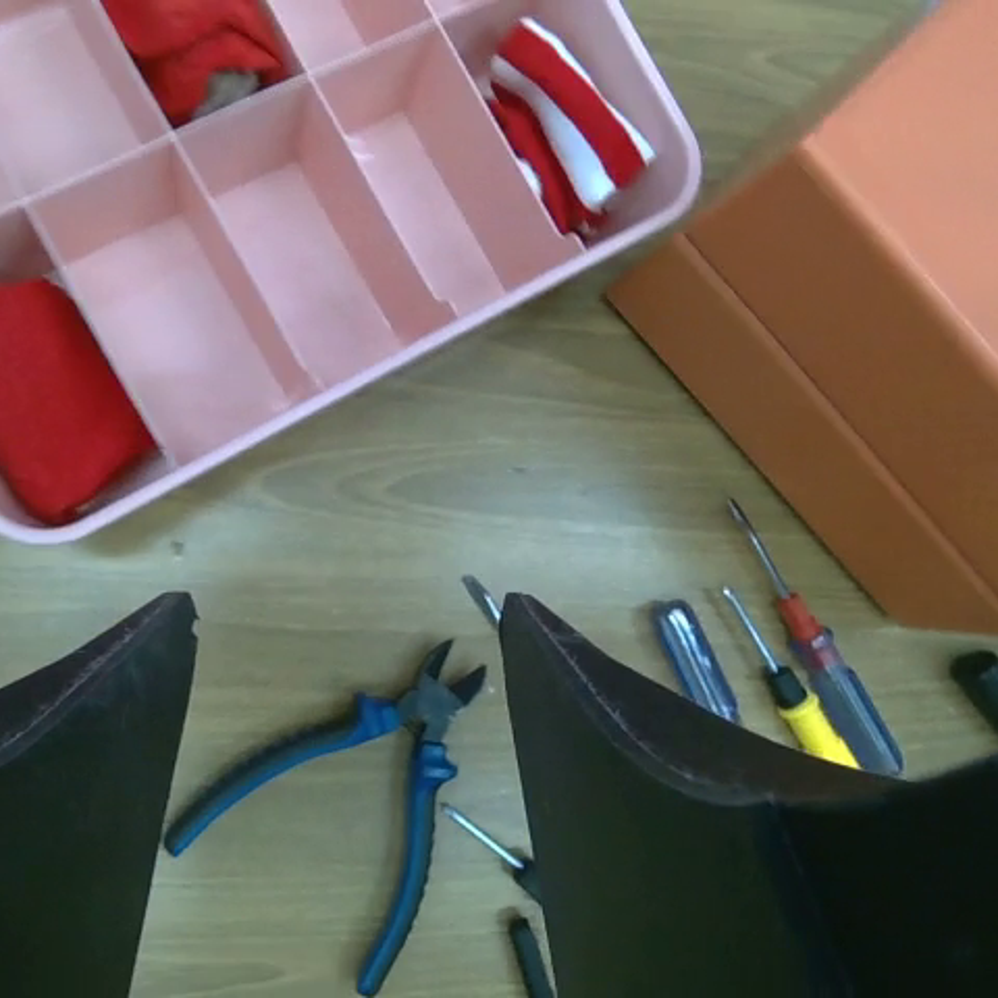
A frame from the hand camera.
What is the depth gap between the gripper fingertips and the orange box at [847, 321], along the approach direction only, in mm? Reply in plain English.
Ignoring sideways offset, the orange box at [847, 321] is ahead of the fingertips along the tool axis by 161 millimeters.

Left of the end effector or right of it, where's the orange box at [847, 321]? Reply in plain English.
From the hand's current position, the orange box at [847, 321] is to the right.

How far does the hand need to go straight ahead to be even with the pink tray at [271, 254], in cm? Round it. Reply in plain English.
The along-axis distance from the fingertips to the pink tray at [271, 254] works out to 25 centimeters.

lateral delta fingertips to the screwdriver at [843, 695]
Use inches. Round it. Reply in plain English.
The lateral move that lines the hand up with the screwdriver at [843, 695] is 9 inches right.

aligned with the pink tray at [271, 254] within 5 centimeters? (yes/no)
No.

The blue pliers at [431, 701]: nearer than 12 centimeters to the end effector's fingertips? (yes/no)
No.

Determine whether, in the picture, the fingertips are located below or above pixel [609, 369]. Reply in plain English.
The fingertips appear below pixel [609, 369] in the picture.

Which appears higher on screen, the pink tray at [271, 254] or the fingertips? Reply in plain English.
The pink tray at [271, 254] is higher in the 2D image.

